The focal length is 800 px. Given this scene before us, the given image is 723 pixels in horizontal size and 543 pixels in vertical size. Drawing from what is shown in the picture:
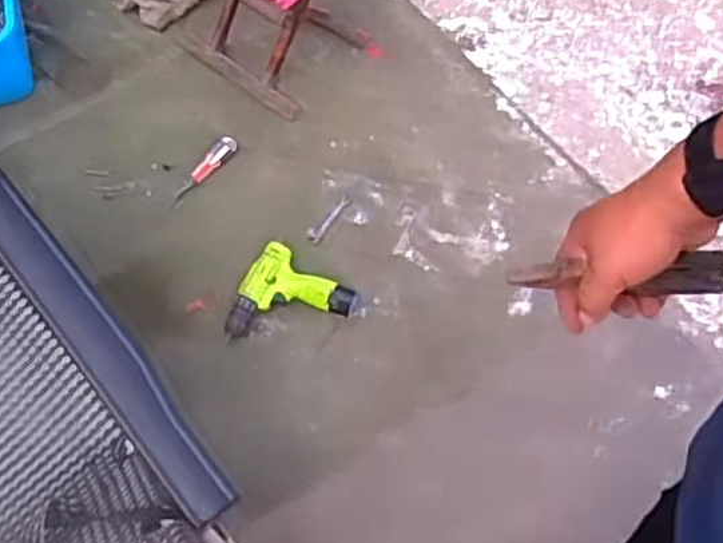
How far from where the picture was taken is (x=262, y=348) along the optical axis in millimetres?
1305

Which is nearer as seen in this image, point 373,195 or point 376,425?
point 376,425

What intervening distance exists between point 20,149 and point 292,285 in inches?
26.20

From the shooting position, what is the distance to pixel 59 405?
95.0 cm

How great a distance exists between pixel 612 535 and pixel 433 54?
882 mm

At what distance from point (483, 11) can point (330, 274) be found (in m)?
0.646

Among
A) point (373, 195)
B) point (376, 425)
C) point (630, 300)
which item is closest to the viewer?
point (630, 300)

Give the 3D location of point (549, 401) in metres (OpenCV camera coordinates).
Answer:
(0.284, 0.196, 1.304)

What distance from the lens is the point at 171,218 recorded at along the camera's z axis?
147.3 cm

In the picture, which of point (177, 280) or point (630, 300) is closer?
point (630, 300)

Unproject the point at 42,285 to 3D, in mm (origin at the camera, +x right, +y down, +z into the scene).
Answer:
(-328, 15, 792)

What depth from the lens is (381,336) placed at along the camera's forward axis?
52.43 inches

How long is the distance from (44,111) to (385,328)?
81.8 centimetres

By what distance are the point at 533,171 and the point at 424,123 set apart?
0.211 metres

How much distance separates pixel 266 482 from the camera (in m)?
1.223

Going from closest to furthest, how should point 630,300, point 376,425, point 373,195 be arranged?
1. point 630,300
2. point 376,425
3. point 373,195

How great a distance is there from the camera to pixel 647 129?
4.905 feet

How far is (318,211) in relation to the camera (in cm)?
148.4

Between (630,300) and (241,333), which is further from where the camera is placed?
(241,333)

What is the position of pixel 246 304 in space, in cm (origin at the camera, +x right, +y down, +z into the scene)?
(-19.3, 5.4, 133.2)

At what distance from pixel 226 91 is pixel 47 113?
376 millimetres

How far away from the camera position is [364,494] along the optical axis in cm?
124.6

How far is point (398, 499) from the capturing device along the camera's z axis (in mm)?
1248
